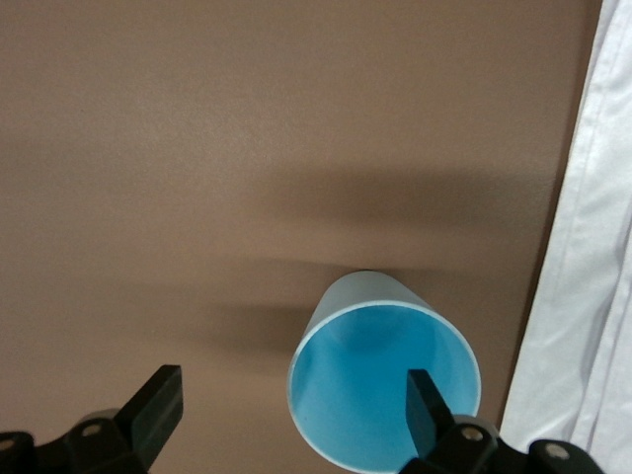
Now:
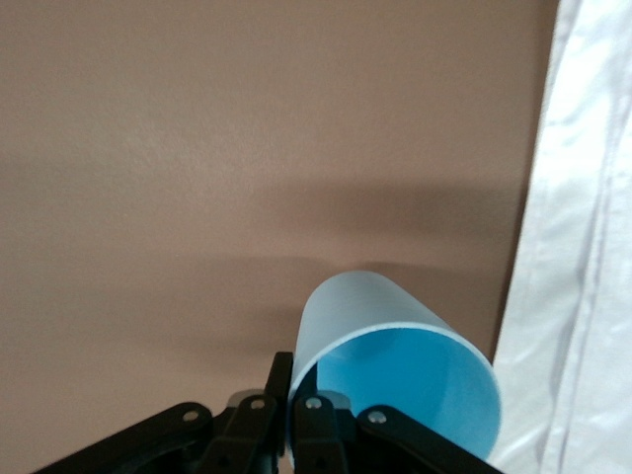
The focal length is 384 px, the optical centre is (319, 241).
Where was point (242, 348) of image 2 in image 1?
[257, 326]
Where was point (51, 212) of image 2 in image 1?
[56, 181]
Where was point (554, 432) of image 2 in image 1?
[583, 418]
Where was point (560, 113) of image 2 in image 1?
[607, 76]
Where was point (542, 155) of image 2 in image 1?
[584, 124]
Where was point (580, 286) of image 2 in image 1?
[618, 267]
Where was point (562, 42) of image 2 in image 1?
out of view
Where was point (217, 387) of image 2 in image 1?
[231, 367]
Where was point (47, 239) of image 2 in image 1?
[53, 209]
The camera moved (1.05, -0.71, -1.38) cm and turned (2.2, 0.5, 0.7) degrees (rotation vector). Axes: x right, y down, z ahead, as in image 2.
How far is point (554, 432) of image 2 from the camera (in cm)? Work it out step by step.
In image 1: (583, 418)
Lens distortion: small
Corrected for the turn = (583, 418) rotated by (-2.2, -0.5, -0.7) degrees = (585, 432)
Parallax in x = 585 - 554 = 31 px
Pixels from centre = 585 - 319 = 266 px
Depth = (focal length * move right - pixels from centre * move ahead) / parallax = (384 * 1.05 - 266 * (-1.38)) / 31 = (403.2 - (-367.08)) / 31 = 770.28 / 31 = 24.8 cm
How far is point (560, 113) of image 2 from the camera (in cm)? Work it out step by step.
In image 1: (607, 76)
Lens distortion: small
Corrected for the turn = (607, 76) rotated by (-2.2, -0.5, -0.7) degrees = (595, 91)
Parallax in x = 595 - 560 = 35 px
Pixels from centre = 595 - 319 = 276 px
Depth = (focal length * move right - pixels from centre * move ahead) / parallax = (384 * 1.05 - 276 * (-1.38)) / 35 = (403.2 - (-380.88)) / 35 = 784.08 / 35 = 22.4 cm
